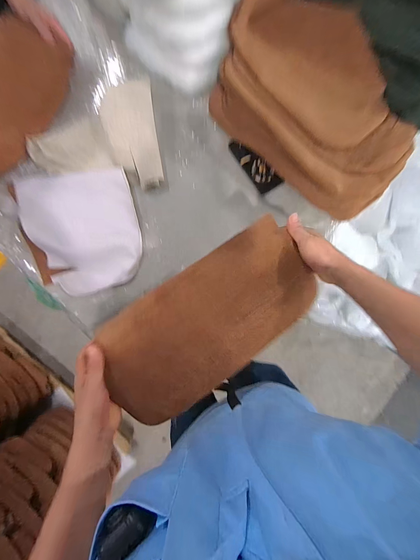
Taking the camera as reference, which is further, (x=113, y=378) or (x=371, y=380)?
(x=371, y=380)

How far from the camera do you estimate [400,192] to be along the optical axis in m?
1.052

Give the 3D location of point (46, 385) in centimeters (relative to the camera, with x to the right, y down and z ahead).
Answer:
(-79.6, 51.2, 118.4)

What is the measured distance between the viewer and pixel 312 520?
0.179 meters

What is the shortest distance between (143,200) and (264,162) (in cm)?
32.3

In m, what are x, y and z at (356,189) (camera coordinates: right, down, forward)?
(0.331, -0.203, 0.550)

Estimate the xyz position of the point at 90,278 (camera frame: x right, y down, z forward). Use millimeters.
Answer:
(-297, -3, 603)

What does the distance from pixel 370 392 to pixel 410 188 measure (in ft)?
3.382

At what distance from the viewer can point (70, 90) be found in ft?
2.055

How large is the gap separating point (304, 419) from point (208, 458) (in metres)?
0.123

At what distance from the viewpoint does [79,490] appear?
0.329m

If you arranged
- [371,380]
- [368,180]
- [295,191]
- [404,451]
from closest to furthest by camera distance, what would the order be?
[404,451]
[368,180]
[295,191]
[371,380]

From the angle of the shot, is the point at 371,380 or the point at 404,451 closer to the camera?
the point at 404,451

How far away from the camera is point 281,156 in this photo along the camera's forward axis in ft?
1.929

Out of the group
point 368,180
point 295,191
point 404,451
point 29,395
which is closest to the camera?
point 404,451

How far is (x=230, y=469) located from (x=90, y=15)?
1.021 m

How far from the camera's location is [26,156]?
0.600m

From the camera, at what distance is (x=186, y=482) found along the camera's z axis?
0.255 meters

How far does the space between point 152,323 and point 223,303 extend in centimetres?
12.9

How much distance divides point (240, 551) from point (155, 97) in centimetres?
82.9

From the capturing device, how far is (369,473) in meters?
0.189

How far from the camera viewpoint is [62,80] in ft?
2.026

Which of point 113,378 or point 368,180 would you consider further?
point 368,180
